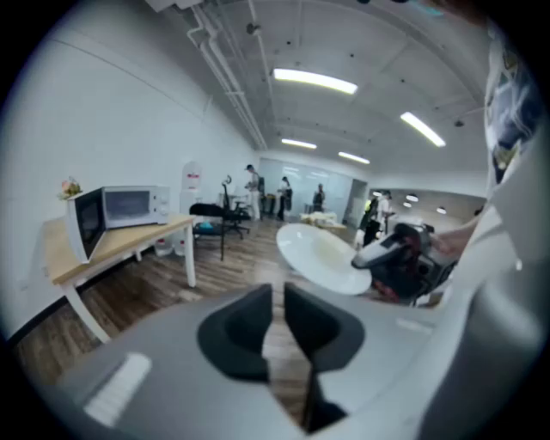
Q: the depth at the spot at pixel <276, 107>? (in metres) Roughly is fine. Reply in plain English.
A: Measured from the camera, the spot at pixel <276, 107> is 3.4 m away.
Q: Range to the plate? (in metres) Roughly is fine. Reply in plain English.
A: The range from the camera to the plate is 0.2 m.
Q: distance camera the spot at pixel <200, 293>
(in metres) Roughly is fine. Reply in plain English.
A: The image puts the spot at pixel <200, 293> at a depth of 1.1 m.
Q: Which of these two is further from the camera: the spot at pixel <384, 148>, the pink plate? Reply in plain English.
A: This photo doesn't show any pink plate.
